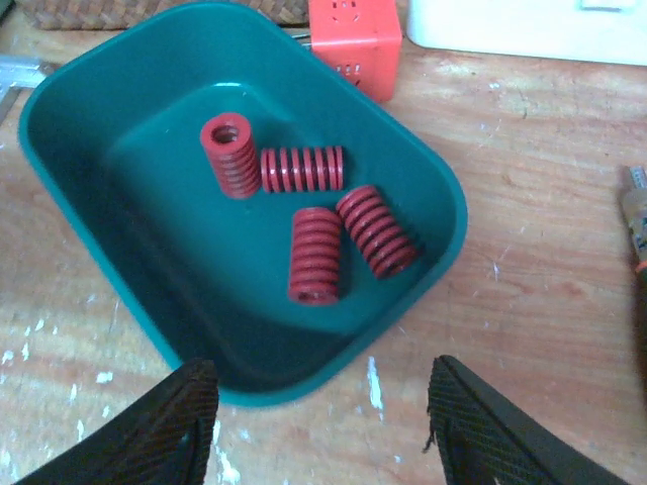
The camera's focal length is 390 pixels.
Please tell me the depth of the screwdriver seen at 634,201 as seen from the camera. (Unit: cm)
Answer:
24.7 cm
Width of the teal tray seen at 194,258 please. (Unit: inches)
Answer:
6.4 in
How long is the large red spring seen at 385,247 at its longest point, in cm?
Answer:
5.4 cm
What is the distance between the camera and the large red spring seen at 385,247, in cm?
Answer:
22.1 cm
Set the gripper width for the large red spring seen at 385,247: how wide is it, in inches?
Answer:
1.1 in
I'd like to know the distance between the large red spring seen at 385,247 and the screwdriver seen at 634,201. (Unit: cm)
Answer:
16.7 cm
